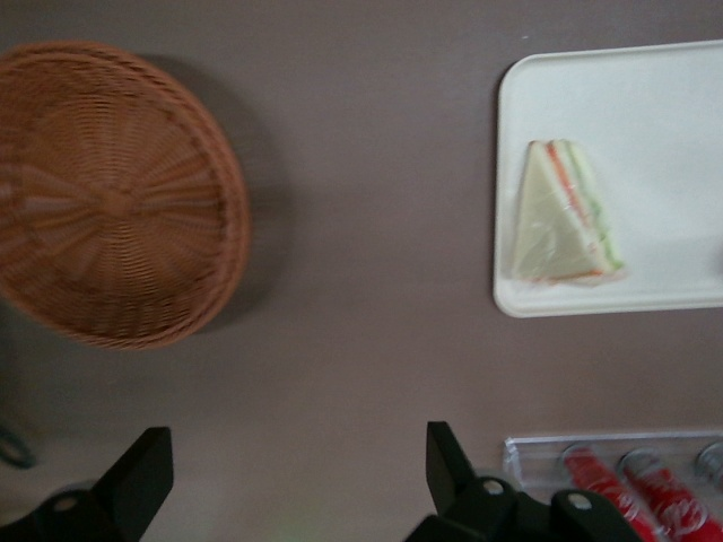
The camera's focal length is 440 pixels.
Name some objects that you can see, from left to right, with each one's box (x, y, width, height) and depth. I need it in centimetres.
- brown wicker basket: [0, 42, 251, 307]; 45.7 cm
- white tray: [494, 41, 229, 276]; 42.8 cm
- wrapped sandwich: [513, 140, 111, 143]; 45.7 cm
- red soda can: [563, 445, 94, 97]; 51.9 cm
- red soda can: [620, 448, 103, 94]; 45.8 cm

